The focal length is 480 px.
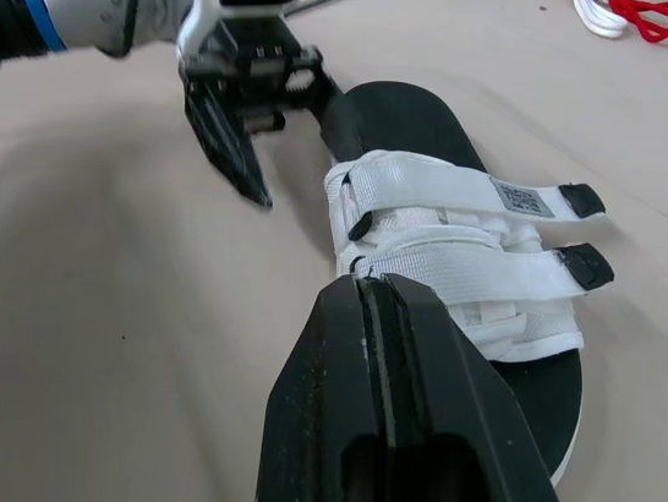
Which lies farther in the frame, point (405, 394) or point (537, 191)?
point (537, 191)

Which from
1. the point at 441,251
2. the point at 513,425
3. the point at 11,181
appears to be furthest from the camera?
the point at 11,181

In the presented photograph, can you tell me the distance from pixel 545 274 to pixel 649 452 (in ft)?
0.240

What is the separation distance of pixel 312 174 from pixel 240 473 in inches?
6.67

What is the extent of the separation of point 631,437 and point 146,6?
0.310 meters

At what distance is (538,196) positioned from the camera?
24.1 centimetres

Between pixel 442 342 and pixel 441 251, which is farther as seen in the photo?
pixel 441 251

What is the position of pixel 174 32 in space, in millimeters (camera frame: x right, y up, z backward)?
(-95, 130, -282)

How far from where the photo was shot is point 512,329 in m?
0.181

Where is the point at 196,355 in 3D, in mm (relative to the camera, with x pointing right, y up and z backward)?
(-59, -45, -205)

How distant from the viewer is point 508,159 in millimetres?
298

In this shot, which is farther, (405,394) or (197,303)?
(197,303)

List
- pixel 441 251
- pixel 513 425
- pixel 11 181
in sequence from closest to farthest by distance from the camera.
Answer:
pixel 513 425 → pixel 441 251 → pixel 11 181

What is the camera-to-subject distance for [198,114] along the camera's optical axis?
0.807 ft

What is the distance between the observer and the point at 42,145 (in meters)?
0.311

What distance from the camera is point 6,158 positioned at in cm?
30.1

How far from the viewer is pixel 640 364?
0.653ft

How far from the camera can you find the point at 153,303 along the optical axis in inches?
8.85

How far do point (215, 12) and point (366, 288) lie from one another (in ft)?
0.706

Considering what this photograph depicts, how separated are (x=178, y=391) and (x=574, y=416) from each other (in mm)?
153

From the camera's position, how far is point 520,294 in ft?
0.609

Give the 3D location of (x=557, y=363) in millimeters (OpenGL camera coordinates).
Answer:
(87, -44, -189)
